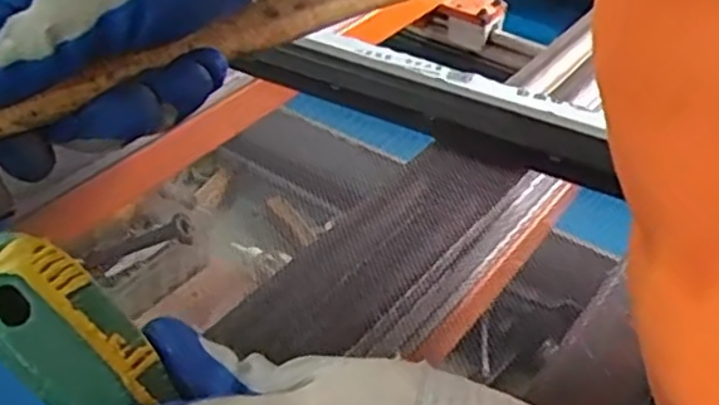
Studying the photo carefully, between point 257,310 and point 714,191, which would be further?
point 257,310

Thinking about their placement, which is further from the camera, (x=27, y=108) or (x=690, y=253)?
(x=27, y=108)

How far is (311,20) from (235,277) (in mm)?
655

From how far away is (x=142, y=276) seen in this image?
92.2 centimetres

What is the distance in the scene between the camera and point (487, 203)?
0.45m

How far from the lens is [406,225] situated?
1.423 ft

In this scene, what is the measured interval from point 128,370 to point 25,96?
0.12m

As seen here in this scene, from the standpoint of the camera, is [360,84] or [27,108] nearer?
[27,108]

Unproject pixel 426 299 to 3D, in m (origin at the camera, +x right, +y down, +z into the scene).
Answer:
(0.036, 0.052, 0.426)

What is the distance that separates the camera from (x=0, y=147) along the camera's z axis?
0.941 feet

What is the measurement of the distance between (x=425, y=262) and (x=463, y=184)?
0.06m

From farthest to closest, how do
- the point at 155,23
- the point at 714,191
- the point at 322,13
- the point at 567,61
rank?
the point at 567,61 > the point at 322,13 > the point at 155,23 > the point at 714,191

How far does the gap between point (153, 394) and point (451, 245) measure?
0.24 metres

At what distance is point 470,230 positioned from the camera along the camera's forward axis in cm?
44.3

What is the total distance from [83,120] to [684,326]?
217 mm

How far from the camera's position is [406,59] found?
1.640ft

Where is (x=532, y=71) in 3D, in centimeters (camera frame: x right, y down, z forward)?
(12.1, -9.2, 56.0)

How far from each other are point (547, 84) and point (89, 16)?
367mm

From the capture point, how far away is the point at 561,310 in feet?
2.97

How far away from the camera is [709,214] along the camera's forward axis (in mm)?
204

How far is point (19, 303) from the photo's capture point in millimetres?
202

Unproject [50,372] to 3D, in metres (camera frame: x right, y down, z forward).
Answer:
(-0.079, 0.044, 0.203)

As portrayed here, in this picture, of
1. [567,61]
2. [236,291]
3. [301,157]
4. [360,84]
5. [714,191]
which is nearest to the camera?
[714,191]
